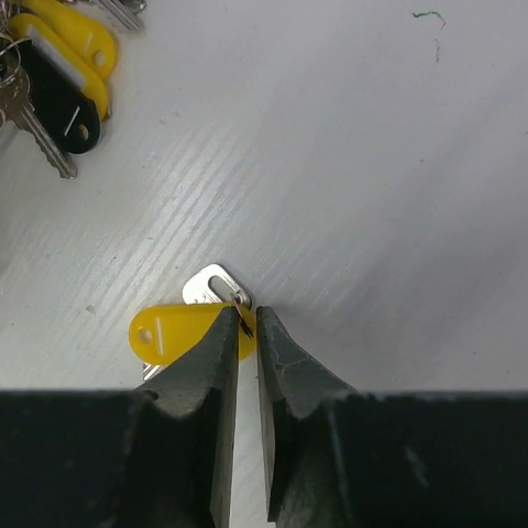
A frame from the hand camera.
(1) Check which is nearer my gripper tips — the yellow tag at (166, 330) or the stamped key at (14, 99).
Solution: The yellow tag.
